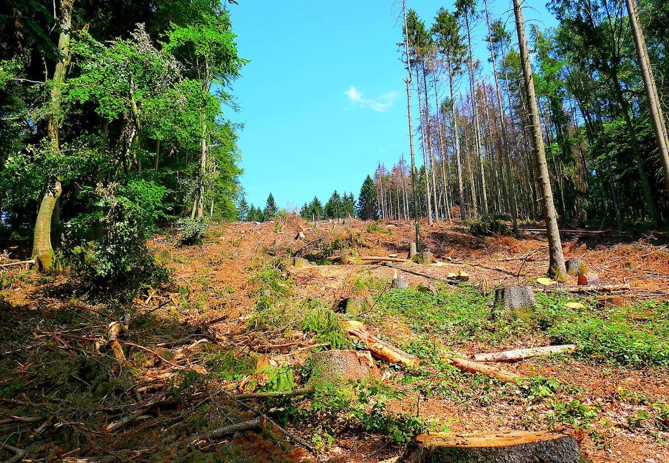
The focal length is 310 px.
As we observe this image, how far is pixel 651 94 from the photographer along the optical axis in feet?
34.2

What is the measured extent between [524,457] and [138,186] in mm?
8932

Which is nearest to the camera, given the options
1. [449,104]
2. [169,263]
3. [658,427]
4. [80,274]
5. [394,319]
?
[658,427]

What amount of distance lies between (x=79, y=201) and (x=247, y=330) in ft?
44.0

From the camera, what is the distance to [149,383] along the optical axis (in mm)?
3920

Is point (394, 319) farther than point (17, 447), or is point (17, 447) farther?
point (394, 319)

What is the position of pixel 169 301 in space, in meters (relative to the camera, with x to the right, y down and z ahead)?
(-3.91, 1.67, 7.29)

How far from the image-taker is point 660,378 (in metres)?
3.80

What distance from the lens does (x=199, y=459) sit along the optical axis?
7.99 ft

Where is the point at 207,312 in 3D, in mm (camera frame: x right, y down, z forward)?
(-2805, 1780, 6770)

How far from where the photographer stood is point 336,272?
1107 centimetres

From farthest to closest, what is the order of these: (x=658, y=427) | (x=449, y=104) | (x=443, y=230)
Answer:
(x=449, y=104) > (x=443, y=230) > (x=658, y=427)

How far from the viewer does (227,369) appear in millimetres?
4211

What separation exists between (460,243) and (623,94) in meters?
14.2

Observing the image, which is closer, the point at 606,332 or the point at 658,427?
the point at 658,427

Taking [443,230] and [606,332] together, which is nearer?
[606,332]

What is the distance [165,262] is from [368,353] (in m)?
7.29

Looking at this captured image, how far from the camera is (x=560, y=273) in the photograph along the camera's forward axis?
8.05 metres

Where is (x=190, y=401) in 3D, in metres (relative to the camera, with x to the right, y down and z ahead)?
(-1.64, 1.94, 3.50)

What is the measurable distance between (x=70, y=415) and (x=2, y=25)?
1151 cm

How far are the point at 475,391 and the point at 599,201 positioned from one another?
35.4m

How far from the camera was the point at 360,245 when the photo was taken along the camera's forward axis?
14.9 meters

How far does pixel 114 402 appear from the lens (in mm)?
3346
